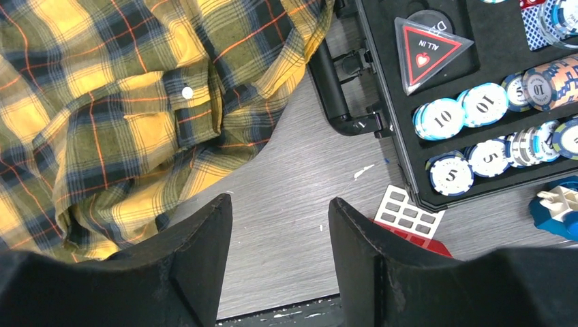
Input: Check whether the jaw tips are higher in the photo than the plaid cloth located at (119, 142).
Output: No.
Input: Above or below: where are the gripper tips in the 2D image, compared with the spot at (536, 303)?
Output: The gripper tips appear above the spot at (536, 303) in the 2D image.
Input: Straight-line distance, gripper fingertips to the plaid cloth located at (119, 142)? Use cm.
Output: About 27.8 centimeters.
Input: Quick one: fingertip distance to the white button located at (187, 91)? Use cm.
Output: Estimated at 22.9 centimeters.
